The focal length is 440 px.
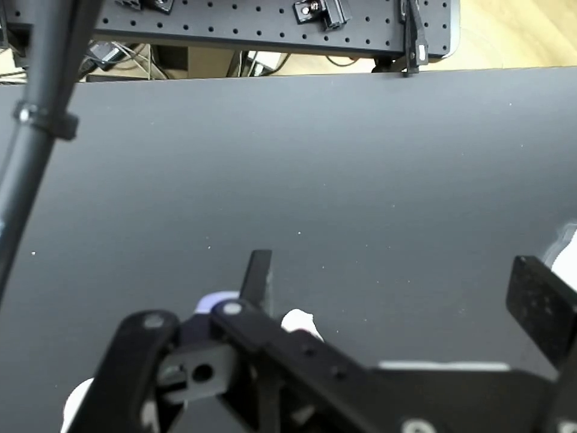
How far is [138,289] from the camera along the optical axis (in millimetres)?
559

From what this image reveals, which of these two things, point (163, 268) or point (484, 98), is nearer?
point (163, 268)

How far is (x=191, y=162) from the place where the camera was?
22.19 inches

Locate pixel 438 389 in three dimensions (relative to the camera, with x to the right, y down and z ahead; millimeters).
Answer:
(31, 35, 88)

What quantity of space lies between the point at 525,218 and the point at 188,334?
0.696 metres

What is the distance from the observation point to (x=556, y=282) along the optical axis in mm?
130

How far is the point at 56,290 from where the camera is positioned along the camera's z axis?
53.9cm

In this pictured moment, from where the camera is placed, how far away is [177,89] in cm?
55.5

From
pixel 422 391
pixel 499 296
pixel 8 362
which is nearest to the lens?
pixel 422 391

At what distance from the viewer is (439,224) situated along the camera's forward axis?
25.53 inches

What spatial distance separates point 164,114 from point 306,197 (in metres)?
0.209

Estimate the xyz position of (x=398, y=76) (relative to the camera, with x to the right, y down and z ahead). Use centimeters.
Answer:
(15.6, -19.9, 62.0)

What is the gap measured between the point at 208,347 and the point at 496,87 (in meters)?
0.681

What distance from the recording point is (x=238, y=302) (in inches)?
4.69

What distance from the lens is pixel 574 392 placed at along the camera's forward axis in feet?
0.250

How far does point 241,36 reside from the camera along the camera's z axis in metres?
0.567

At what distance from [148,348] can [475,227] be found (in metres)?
0.647

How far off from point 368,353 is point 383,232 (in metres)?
0.177

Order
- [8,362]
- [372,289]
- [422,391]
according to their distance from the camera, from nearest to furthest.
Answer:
[422,391], [8,362], [372,289]

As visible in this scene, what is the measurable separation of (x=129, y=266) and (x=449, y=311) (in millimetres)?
461

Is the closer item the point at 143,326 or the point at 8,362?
the point at 143,326

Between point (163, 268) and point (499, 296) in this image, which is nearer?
point (163, 268)

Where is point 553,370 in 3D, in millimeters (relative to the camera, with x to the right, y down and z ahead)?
(440, 257, 711)
